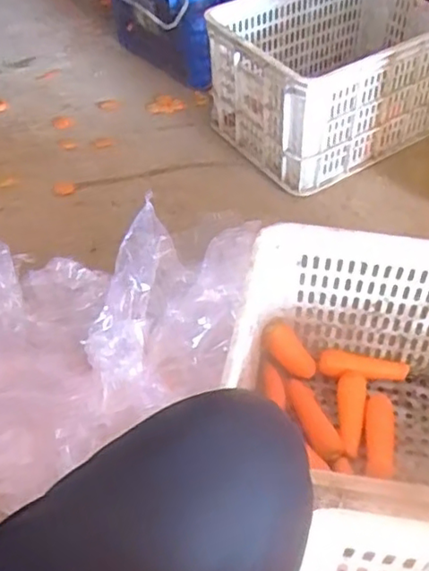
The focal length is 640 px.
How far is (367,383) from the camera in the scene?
992mm

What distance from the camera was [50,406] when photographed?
0.814 m

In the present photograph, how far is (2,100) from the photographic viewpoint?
1.534 metres

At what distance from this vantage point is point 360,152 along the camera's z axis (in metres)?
1.335

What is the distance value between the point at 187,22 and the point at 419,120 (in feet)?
1.848

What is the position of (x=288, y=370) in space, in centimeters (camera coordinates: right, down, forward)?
(11.5, 13.1, 99.0)

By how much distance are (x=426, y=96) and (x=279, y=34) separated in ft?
1.178

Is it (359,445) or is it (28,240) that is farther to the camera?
(28,240)

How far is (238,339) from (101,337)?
6.19 inches

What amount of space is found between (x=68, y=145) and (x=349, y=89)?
0.636m

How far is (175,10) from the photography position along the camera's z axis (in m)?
1.416

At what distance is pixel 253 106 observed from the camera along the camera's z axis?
1.297 m

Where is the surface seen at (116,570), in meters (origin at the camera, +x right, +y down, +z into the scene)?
(-0.062, 0.181, 0.422)

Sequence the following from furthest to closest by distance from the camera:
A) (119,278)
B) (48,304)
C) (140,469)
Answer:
(48,304)
(119,278)
(140,469)

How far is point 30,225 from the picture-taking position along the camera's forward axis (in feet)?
4.258

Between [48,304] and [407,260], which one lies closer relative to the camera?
[407,260]

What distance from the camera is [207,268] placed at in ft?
2.843

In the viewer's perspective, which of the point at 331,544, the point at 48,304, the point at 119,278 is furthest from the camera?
the point at 48,304

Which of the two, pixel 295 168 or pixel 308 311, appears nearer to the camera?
pixel 308 311

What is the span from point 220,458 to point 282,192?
933 mm

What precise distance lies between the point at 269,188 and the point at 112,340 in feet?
2.157

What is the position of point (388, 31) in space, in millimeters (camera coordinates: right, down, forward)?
(438, -639, 1559)

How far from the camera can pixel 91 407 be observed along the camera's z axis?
747 mm
